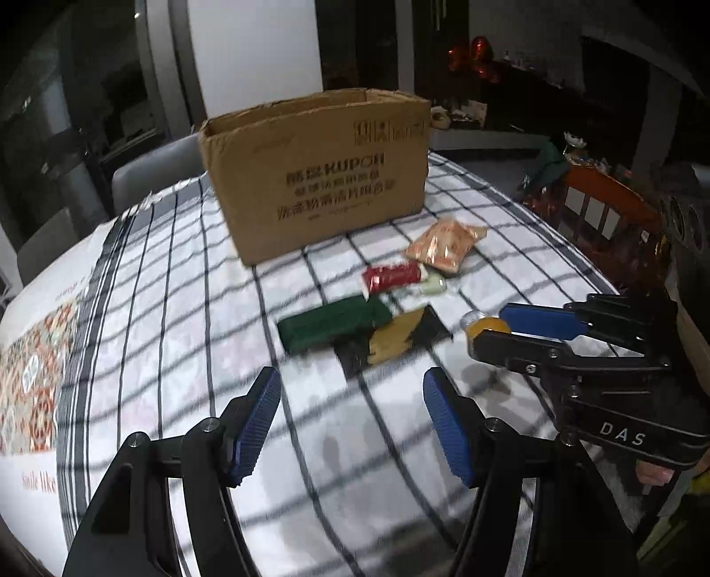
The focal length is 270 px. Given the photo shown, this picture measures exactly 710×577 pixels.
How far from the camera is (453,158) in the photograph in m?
2.20

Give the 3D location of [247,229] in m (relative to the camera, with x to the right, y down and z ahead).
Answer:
(-0.102, -0.071, 0.248)

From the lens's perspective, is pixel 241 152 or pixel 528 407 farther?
pixel 241 152

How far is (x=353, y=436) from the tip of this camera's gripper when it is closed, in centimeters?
6.6

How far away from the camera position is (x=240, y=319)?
0.24 m

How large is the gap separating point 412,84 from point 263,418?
8.899 ft

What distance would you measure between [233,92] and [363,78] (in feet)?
7.90

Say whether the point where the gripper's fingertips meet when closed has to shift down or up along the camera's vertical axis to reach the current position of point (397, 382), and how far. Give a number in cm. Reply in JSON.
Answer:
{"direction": "down", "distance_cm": 2.4}

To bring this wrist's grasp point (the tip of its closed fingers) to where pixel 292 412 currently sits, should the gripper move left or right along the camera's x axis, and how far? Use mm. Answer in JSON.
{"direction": "left", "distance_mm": 42}

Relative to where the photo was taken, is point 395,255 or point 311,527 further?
point 395,255

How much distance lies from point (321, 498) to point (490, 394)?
140mm

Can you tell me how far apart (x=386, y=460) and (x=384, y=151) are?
0.27 meters

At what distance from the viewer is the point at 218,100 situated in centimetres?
90.9

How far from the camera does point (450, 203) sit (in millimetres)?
350

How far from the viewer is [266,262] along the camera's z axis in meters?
0.29

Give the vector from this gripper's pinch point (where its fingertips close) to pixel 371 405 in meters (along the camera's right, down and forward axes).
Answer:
(0.014, 0.038, 0.051)

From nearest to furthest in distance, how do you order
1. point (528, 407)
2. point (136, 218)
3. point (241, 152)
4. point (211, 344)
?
point (528, 407), point (241, 152), point (211, 344), point (136, 218)

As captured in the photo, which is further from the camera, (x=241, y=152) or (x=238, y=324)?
(x=238, y=324)

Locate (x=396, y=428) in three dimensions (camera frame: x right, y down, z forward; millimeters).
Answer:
(30, 86, 169)

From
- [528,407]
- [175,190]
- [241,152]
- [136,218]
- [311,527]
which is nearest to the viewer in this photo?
[311,527]

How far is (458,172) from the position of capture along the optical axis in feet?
1.38

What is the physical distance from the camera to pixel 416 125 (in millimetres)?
234

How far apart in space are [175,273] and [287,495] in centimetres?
28.7

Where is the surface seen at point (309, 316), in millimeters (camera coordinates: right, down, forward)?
(-35, 11, 218)

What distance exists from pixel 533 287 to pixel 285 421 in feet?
0.87

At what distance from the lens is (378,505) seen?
135 millimetres

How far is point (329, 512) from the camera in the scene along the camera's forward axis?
0.13m
